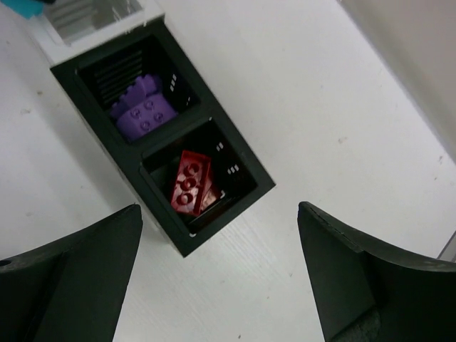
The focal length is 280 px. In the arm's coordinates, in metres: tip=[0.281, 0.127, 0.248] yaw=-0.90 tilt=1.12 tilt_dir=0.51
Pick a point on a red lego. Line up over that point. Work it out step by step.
Red lego: pixel (190, 185)
Spot straight below the gripper: (171, 224)
Error right in the picture ≈ 0.010 m
Error up in the picture ≈ 0.038 m
Picture right, in the arm's axes = (cos(yaw), sin(yaw)) = (cos(-0.90), sin(-0.90)) = (0.622, -0.783)
Picture up, in the arm's axes = (-sin(yaw), cos(yaw)) = (0.783, 0.622)
Move = error right · picture right + error up · picture up = 0.010 · (0.622, -0.783) + 0.038 · (0.783, 0.622) = (0.036, 0.016) m
Target = tip + move = (0.281, 0.127) + (0.036, 0.016) = (0.317, 0.143) m
Length of the move = √(0.036² + 0.016²) = 0.039 m
Lined up to begin with (within 0.02 m)? 0.039 ≥ 0.02, so no
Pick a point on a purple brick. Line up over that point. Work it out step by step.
Purple brick: pixel (146, 85)
Spot straight below the gripper: (171, 224)
Error right in the picture ≈ -0.041 m
Error up in the picture ≈ 0.135 m
Picture right, in the arm's axes = (cos(yaw), sin(yaw)) = (cos(-0.90), sin(-0.90)) = (0.622, -0.783)
Picture up, in the arm's axes = (-sin(yaw), cos(yaw)) = (0.783, 0.622)
Move = error right · picture right + error up · picture up = -0.041 · (0.622, -0.783) + 0.135 · (0.783, 0.622) = (0.080, 0.116) m
Target = tip + move = (0.281, 0.127) + (0.080, 0.116) = (0.361, 0.243) m
Length of the move = √(0.080² + 0.116²) = 0.141 m
Lined up to begin with (within 0.02 m)? 0.141 ≥ 0.02, so no
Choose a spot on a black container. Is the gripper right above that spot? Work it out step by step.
Black container: pixel (95, 78)
Spot straight below the gripper: (171, 224)
Error right in the picture ≈ -0.086 m
Error up in the picture ≈ 0.127 m
Picture right, in the arm's axes = (cos(yaw), sin(yaw)) = (cos(-0.90), sin(-0.90)) = (0.622, -0.783)
Picture up, in the arm's axes = (-sin(yaw), cos(yaw)) = (0.783, 0.622)
Move = error right · picture right + error up · picture up = -0.086 · (0.622, -0.783) + 0.127 · (0.783, 0.622) = (0.046, 0.146) m
Target = tip + move = (0.281, 0.127) + (0.046, 0.146) = (0.327, 0.273) m
Length of the move = √(0.046² + 0.146²) = 0.153 m
Lined up (within 0.02 m)? 0.153 ≥ 0.02, so no
